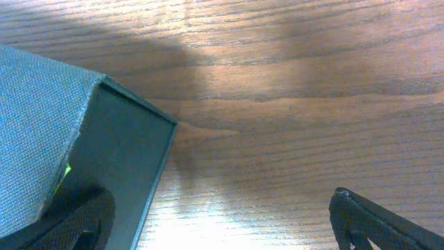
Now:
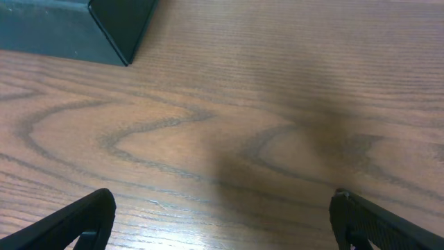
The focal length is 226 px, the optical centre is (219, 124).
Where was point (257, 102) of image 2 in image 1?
out of view
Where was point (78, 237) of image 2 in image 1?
on the gripper
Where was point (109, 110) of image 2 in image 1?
out of view
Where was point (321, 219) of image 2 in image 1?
out of view
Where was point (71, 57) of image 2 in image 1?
out of view
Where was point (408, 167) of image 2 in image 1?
out of view
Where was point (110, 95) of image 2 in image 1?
out of view
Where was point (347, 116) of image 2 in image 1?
out of view
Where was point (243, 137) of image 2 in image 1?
out of view
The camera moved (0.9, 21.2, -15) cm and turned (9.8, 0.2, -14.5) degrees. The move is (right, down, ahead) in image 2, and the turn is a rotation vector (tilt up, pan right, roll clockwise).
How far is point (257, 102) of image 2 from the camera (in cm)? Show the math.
Same point in image 1: out of view, so can't triangulate
Depth by eye ≈ 22.9 cm
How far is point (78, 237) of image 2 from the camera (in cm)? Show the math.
Same point in image 1: it moves with the camera, so can't triangulate
Depth by eye ≈ 8.0 cm
